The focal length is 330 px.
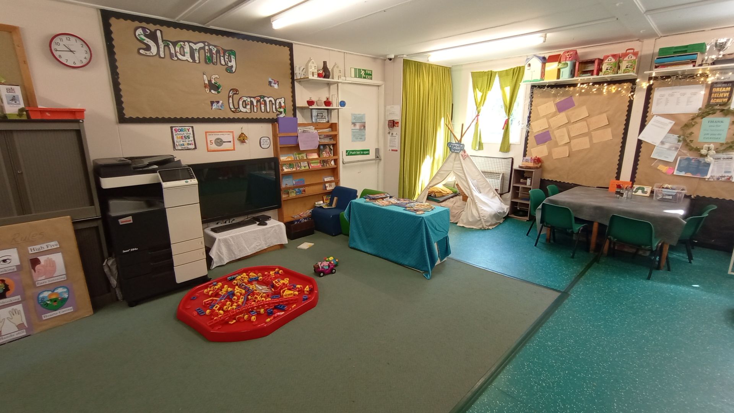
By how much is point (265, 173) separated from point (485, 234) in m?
3.42

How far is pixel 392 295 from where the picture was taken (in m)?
3.32

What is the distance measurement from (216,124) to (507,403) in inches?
162

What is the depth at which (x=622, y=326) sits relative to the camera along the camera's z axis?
2.81 metres

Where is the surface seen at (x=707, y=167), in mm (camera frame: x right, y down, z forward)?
(4443, -506, 4270)

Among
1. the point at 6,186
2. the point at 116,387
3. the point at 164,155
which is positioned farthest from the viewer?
the point at 164,155

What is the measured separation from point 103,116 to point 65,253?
55.1 inches

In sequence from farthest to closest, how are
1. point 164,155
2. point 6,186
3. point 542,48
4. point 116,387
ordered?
1. point 542,48
2. point 164,155
3. point 6,186
4. point 116,387

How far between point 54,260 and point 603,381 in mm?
4339

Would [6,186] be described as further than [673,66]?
No

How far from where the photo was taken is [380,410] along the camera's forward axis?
2.00 m

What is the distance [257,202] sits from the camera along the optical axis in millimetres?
4438

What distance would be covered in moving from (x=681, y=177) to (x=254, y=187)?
19.0 ft

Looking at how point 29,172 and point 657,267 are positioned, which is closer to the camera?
point 29,172

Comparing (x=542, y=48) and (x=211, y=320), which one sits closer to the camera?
(x=211, y=320)

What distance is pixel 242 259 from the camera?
4129 mm

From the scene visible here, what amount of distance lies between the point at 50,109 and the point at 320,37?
9.75 feet

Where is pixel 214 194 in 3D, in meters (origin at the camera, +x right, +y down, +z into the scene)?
(-1.88, -0.15, 4.03)

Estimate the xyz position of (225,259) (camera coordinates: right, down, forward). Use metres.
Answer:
(-1.69, 0.63, 3.92)

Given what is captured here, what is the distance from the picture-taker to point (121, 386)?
218 cm

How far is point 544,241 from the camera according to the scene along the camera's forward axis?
4.82m

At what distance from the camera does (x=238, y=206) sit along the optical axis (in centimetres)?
428

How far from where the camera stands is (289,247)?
14.9 ft
